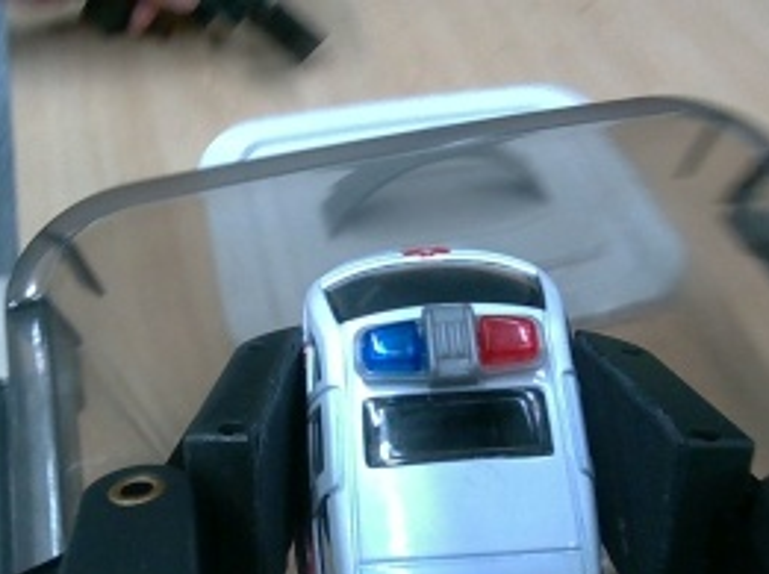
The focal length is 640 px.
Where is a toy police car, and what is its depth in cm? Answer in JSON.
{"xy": [455, 472], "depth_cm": 8.4}
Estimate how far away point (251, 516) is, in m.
0.074
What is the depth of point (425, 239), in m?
0.336
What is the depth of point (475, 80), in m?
0.416
